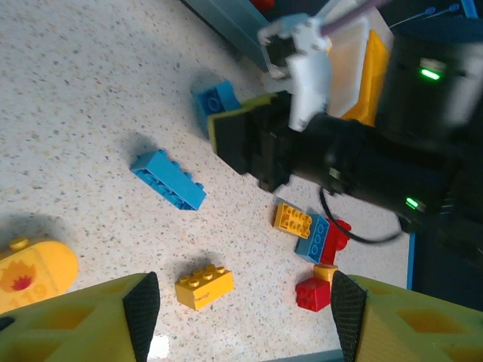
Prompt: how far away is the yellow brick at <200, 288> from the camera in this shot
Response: I'd say 26.9 cm.

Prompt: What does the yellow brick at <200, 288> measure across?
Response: Something like 3.2 cm.

